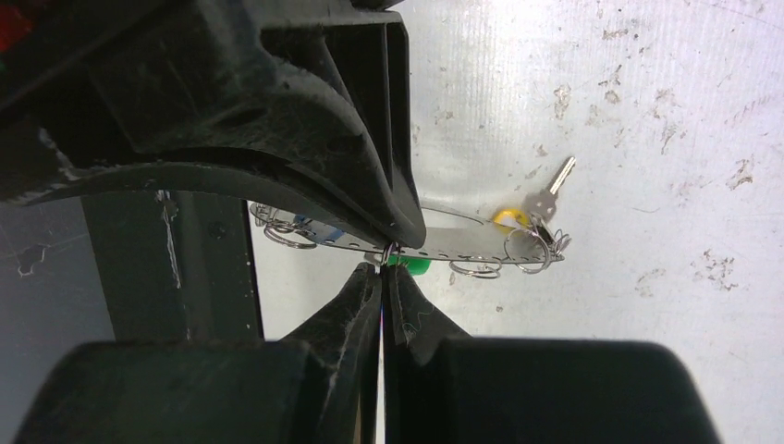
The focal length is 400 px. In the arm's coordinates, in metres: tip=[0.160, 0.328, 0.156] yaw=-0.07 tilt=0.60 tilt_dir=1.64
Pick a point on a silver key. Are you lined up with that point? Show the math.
Silver key: pixel (540, 203)
Spot straight below the gripper: (404, 190)
Gap right in the picture: about 0.098 m
Gap up in the picture: about -0.007 m
Picture right, in the arm's axes = (cos(yaw), sin(yaw)) = (cos(-0.07), sin(-0.07)) = (0.998, -0.070)
Picture up, in the arm's axes = (-sin(yaw), cos(yaw)) = (0.070, 0.998)
Move = gap right * picture right + gap up * picture up = 0.098 * (0.998, -0.070) + (-0.007) * (0.070, 0.998) = (0.097, -0.014) m
Target = tip + move = (0.160, 0.328) + (0.097, -0.014) = (0.257, 0.314) m
Length of the move = sqrt(0.097^2 + (-0.014)^2) = 0.098 m
Lined up (within 0.02 m)? 0.098 >= 0.02, so no
